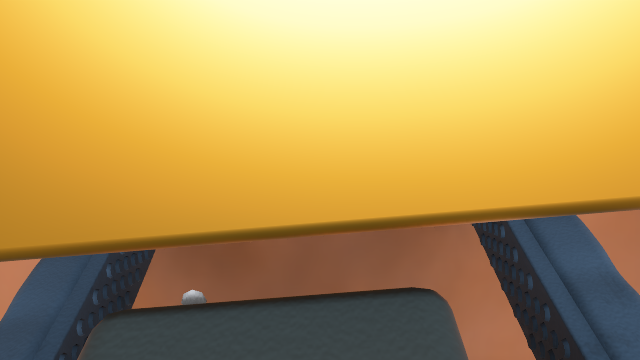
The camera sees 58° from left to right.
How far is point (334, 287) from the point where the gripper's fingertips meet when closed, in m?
0.054

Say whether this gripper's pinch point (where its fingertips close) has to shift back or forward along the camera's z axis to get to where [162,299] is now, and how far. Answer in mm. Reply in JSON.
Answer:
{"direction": "forward", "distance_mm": 33}

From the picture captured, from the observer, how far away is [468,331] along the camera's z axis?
0.209m

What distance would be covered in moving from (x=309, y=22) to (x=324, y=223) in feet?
0.048

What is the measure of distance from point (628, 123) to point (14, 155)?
42 mm

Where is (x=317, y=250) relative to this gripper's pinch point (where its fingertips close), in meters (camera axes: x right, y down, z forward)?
(0.002, 0.029, 0.026)

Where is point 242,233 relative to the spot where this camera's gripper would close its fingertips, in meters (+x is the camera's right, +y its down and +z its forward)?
(-0.003, 0.009, -0.125)

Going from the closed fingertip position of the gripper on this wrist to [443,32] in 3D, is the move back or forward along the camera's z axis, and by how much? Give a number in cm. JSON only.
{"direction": "back", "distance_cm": 13.1}

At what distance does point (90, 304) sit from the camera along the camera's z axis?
0.108 meters

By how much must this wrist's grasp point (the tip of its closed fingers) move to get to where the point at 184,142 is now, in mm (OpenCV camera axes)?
(-6, 3, -128)

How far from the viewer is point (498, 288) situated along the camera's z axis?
0.661 feet

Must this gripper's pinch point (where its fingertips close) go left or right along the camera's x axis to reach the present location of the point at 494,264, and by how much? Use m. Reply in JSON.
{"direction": "right", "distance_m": 0.041}

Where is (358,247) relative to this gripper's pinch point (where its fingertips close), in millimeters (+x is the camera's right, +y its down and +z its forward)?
(16, 28, 26)

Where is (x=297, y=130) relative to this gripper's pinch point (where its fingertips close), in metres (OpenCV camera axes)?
(0.001, 0.002, -0.129)

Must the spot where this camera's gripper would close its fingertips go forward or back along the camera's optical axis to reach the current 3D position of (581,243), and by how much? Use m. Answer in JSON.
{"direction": "back", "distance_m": 0.062}

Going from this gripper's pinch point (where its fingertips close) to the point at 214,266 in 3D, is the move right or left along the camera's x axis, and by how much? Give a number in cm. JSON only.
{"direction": "left", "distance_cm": 3.3}

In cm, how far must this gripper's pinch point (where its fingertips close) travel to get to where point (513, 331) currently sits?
10.2

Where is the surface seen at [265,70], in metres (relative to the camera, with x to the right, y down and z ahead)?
(-0.004, -0.007, 0.038)

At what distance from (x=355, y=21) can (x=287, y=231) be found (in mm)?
16

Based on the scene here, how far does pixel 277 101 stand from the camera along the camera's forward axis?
0.039 meters
